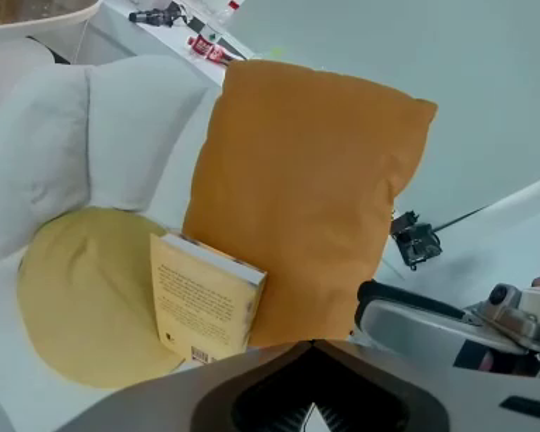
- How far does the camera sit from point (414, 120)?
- The depth of point (414, 120) is 0.286 meters.
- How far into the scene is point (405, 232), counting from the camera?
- The z-distance from the camera to point (405, 232) is 1.235 meters.
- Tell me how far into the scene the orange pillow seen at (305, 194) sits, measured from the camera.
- The distance between the lens and the orange pillow seen at (305, 194) is 0.293 meters.
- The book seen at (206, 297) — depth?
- The picture puts the book seen at (206, 297) at a depth of 0.267 meters.
